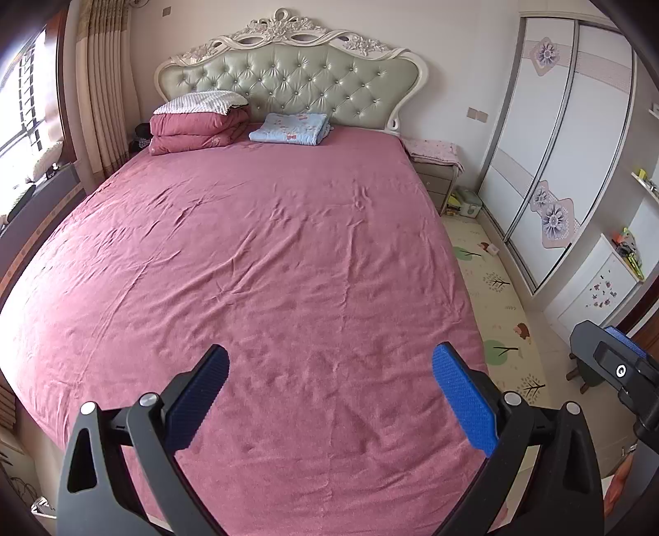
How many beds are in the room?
There is one bed.
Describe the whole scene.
This is a bedroom with a large bed covered in a pink sheet, with an ornate tufted headboard and folded bedding near the top. A window with curtains is on the left, and a white wardrobe with sliding doors and floral decorations is on the right. Dark gripper fingers with blue pads are visible in the foreground.
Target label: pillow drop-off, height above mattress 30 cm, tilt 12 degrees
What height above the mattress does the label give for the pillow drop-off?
30 cm
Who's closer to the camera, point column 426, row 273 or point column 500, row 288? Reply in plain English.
Point column 426, row 273 is in front.
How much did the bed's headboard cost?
I can't tell its price from a photo.
